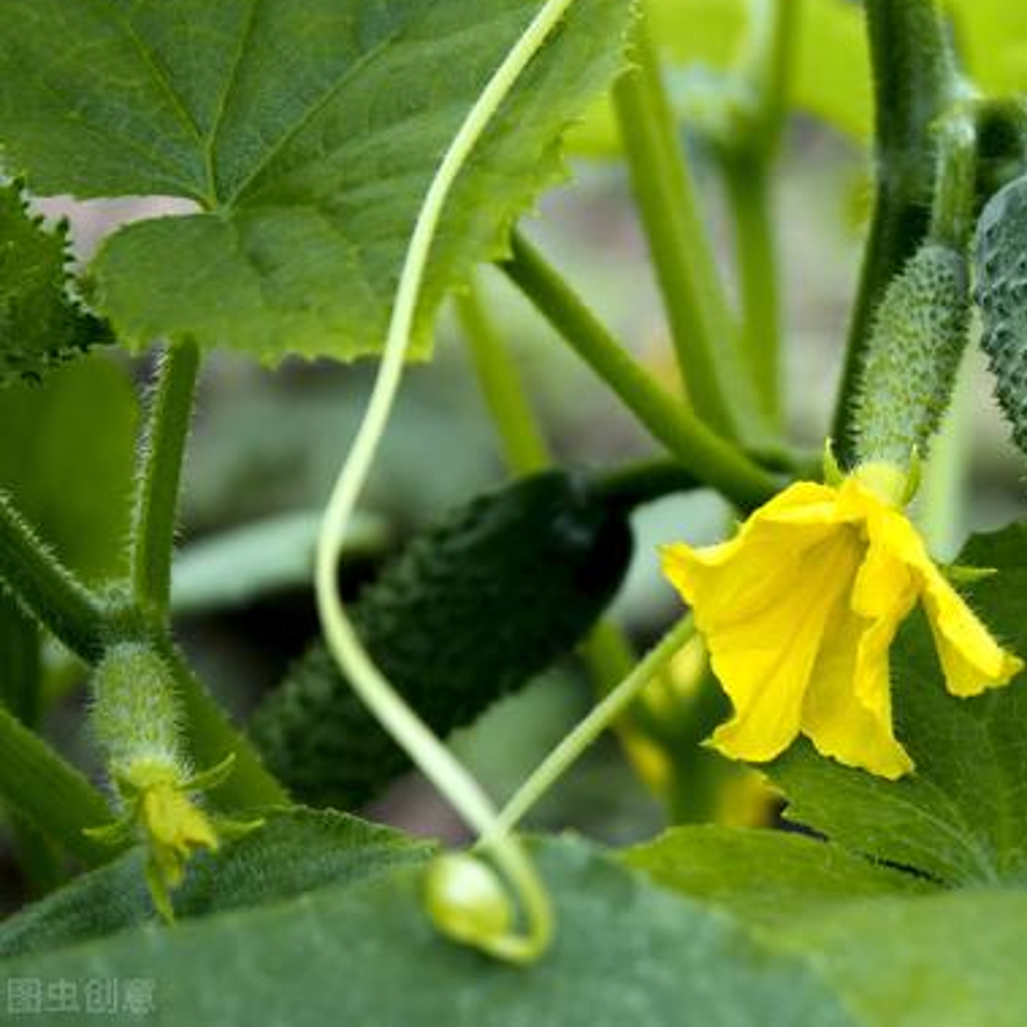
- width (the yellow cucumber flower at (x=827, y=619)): 5 centimeters
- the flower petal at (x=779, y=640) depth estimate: 54 centimeters
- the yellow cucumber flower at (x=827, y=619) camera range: 54 centimeters
